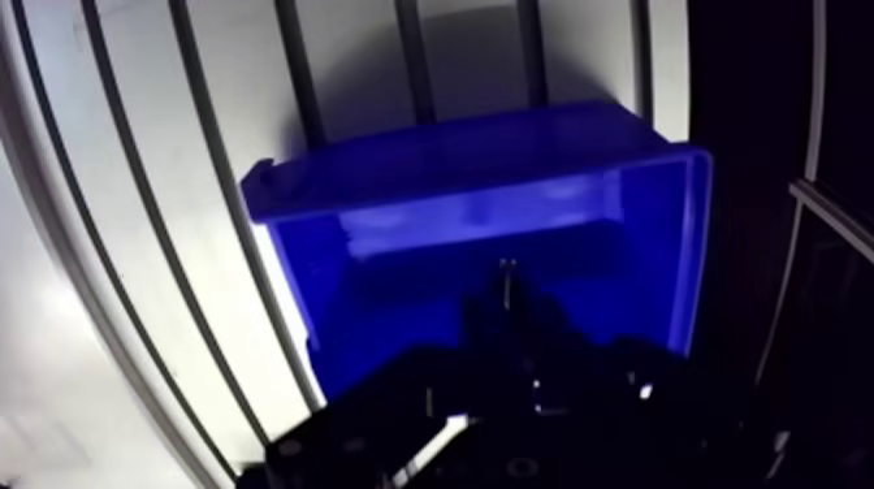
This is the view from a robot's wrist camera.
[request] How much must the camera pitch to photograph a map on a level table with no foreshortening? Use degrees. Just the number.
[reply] 30
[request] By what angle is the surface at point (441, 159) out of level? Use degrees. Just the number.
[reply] 90
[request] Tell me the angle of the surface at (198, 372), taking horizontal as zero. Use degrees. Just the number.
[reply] 0
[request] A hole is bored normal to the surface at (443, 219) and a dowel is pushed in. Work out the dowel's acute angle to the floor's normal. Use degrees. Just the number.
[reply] 1
